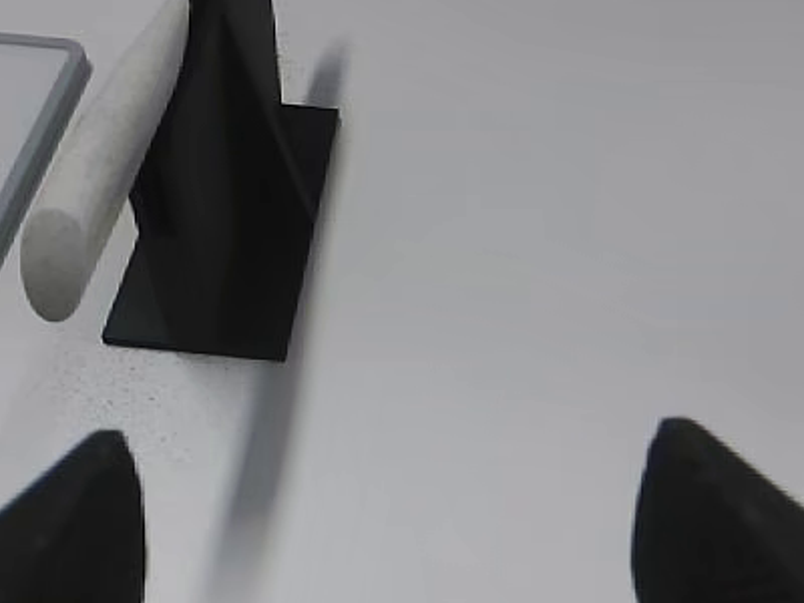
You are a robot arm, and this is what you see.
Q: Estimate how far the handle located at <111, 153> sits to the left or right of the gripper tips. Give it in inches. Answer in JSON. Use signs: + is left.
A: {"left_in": 3.1}
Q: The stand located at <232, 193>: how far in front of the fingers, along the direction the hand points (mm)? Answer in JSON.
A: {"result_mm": 292}
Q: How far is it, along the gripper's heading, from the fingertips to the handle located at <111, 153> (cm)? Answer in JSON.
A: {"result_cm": 17.8}
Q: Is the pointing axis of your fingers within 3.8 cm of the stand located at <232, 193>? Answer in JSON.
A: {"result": false}
